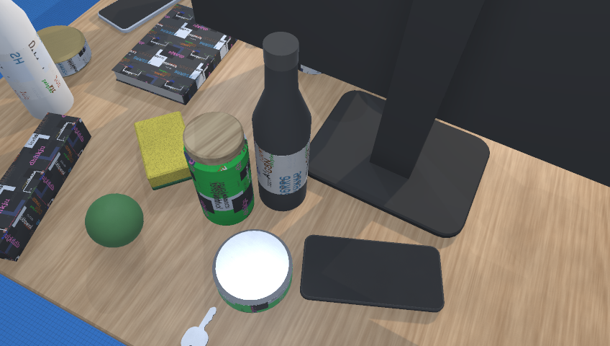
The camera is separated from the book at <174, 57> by 65.0 centimeters.
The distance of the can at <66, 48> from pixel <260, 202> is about 37.6 centimeters.
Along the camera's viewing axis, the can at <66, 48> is 63.2 centimeters out.
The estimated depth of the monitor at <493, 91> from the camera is 43.1 centimeters.
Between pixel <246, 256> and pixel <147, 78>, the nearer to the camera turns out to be pixel <246, 256>.
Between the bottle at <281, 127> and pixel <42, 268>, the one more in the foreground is the bottle at <281, 127>.
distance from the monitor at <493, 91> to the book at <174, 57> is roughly 45.1 centimeters
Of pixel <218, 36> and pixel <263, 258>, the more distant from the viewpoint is pixel <218, 36>.
